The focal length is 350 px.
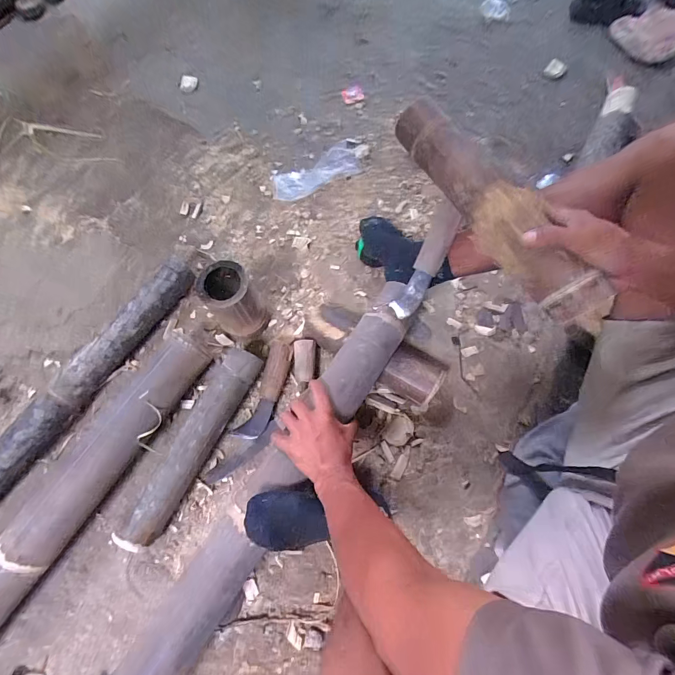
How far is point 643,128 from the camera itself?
853 mm

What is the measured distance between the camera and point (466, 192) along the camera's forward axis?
43.4cm

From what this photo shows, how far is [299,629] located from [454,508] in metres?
0.32

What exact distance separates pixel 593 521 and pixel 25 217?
1.25 metres

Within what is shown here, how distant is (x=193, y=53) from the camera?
1.06 metres

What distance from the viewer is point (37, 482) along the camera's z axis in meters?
0.65

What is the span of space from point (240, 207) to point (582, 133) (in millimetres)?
850

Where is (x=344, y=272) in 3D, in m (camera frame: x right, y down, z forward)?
(0.015, -0.144, 0.773)

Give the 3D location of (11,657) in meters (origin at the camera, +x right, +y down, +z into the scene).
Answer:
(-0.521, 0.511, 0.556)

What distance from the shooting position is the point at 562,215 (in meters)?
0.40

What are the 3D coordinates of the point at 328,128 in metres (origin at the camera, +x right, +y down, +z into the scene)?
(-0.023, -0.549, 0.916)

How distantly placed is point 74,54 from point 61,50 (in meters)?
0.05

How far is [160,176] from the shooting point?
89.6 cm

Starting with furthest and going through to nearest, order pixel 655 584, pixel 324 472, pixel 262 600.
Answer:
pixel 262 600
pixel 324 472
pixel 655 584

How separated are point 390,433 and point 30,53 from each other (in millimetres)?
1583

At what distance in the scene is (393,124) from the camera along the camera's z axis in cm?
90.2

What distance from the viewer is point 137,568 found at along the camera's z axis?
0.59 meters

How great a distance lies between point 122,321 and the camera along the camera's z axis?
2.193 ft

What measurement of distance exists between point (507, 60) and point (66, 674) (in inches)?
61.99

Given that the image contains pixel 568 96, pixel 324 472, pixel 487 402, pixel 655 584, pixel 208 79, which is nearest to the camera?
pixel 655 584

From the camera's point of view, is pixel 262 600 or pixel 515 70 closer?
pixel 262 600

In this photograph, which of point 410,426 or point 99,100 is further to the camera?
point 99,100
